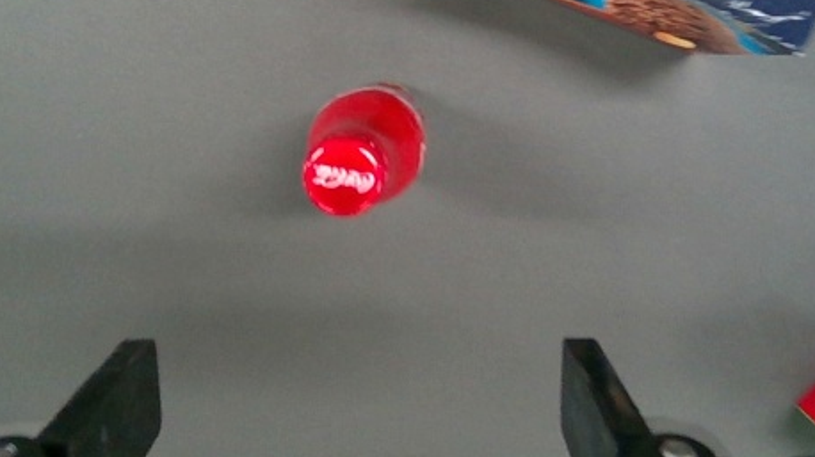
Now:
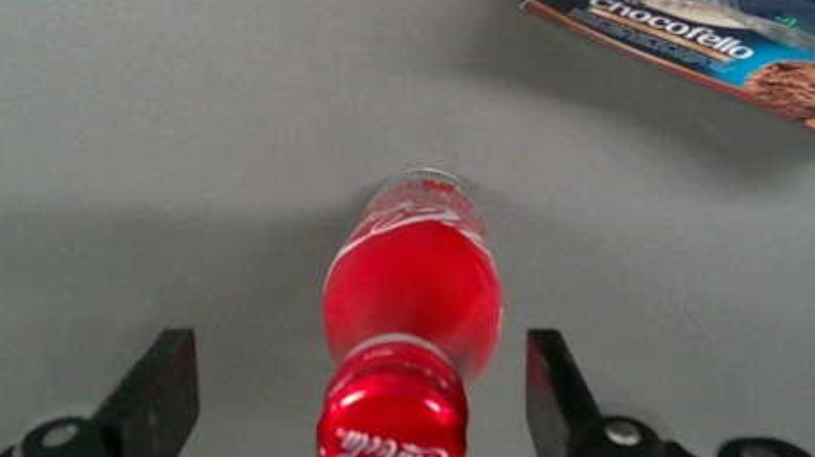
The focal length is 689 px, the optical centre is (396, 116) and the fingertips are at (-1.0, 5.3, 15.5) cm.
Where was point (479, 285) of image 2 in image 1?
[413, 138]
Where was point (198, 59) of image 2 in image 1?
[212, 3]
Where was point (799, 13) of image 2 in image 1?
out of view
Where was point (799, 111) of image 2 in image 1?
[646, 26]
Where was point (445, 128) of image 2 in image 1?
[398, 51]
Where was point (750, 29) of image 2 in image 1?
out of view
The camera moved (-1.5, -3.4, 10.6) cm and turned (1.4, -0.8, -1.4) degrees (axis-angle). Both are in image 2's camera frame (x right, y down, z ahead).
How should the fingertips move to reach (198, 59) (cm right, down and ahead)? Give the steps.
Match in image 1: (212, 3)
Lens distortion: small
Corrected for the turn = (212, 3) rotated by (-1.4, 0.8, 1.4) degrees = (226, 16)
Disparity in y = 16 - 59 = -43 px
Pixels from centre = 16 - 116 = -100 px
Depth = (focal length * move down - pixels from centre * move ahead) / disparity = (689 * (-3.4) - (-100) * 10.6) / (-43) = (-2342.6 - (-1060)) / (-43) = -1282.6 / (-43) = 29.8 cm
Right of the camera = (x - centre x) * depth / focal length = (198 - 396) * 29.8 / 689 = -8.6 cm
Down from the camera = (y - centre y) * depth / focal length = (59 - 116) * 29.8 / 689 = -2.5 cm
Offset = (right, down, depth) - fingertips = (-8.6, -2.5, 29.8) - (-1.0, 5.3, 15.5) = (-7.6, -7.8, 14.3) cm
If I closed now, would that point be between the fingertips? no
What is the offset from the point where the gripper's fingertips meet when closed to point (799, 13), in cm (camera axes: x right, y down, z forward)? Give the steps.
Match in image 1: out of view, so can't triangulate
Depth ≈ 17.7 cm
Right of the camera ≈ 10.5 cm
Down from the camera ≈ -2.7 cm
Offset = (right, down, depth) - fingertips = (10.5, -2.7, 17.7) - (-1.0, 5.3, 15.5) = (11.5, -8.0, 2.2) cm
If I closed now, would that point be between the fingertips? no
